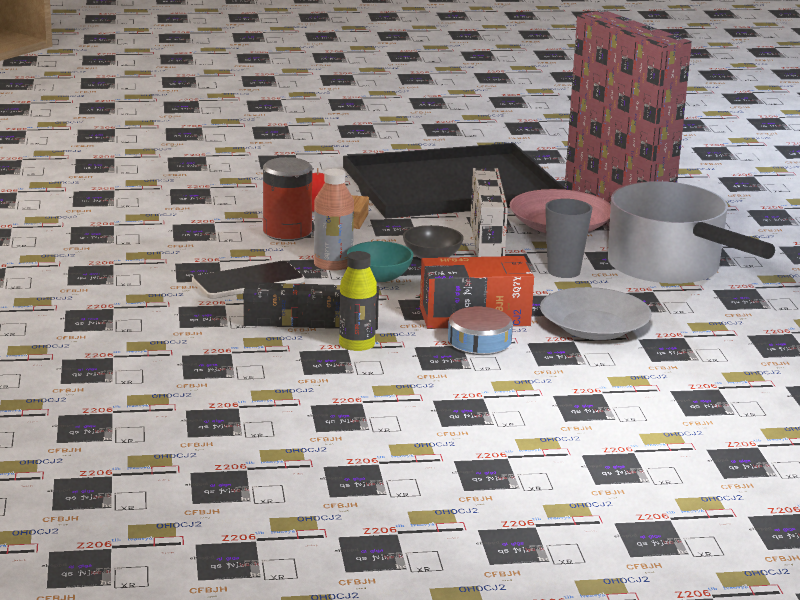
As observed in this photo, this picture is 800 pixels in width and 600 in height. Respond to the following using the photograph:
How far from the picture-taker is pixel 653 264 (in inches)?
99.56

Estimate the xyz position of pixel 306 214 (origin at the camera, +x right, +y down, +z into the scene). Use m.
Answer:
(-0.140, -0.128, 2.632)

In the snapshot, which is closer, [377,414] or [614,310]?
[377,414]

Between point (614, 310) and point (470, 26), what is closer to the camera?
point (614, 310)

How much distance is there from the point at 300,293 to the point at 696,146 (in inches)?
40.60

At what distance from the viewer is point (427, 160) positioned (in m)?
2.976

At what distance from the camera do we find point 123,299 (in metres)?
2.426

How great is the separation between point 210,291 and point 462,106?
970 millimetres

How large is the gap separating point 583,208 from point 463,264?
254 millimetres

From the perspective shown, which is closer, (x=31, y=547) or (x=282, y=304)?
(x=31, y=547)

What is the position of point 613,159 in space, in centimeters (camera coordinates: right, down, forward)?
(33.2, -21.9, 273.1)

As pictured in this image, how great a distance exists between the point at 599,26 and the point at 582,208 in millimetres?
326

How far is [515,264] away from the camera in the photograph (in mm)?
2391

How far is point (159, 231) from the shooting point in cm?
265.7

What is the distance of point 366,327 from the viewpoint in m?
2.290

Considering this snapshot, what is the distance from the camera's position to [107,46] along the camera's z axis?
3.548 meters

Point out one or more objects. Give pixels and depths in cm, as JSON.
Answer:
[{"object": "bowl", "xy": [433, 241], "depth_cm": 262.7}]

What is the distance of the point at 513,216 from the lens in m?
2.759
